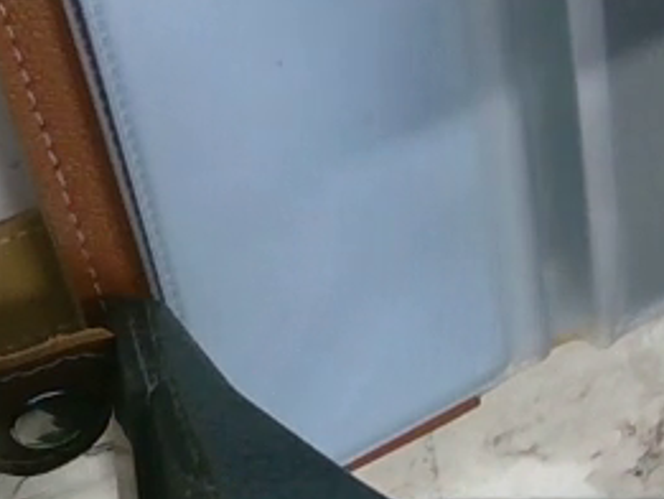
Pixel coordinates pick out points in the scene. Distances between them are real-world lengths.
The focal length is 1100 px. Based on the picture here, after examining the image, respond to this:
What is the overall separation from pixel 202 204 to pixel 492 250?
5.2 centimetres

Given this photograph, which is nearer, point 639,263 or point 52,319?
point 52,319

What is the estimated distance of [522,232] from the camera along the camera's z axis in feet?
0.59

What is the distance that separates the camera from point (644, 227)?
0.19 metres

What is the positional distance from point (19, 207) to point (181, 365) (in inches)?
1.69

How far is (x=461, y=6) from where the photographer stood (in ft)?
0.52

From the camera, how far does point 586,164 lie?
179 millimetres

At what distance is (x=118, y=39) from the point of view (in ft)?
0.43

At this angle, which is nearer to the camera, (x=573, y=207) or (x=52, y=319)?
(x=52, y=319)

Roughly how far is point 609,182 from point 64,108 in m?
0.09

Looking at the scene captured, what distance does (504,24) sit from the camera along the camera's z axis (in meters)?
0.16

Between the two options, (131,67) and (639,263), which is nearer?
(131,67)

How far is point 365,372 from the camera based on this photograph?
0.574 ft

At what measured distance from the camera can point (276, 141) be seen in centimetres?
15.0

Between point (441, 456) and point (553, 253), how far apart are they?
0.146 ft

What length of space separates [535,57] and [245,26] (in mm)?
48

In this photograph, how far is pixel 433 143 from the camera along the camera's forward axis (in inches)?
6.49

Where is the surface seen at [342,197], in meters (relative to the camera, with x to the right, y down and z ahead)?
(0.001, -0.007, 0.160)

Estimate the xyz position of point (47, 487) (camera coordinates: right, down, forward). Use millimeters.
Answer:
(-43, 37, 166)

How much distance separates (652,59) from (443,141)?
1.40 inches

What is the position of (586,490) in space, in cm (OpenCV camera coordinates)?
(4.7, 4.6, 23.0)
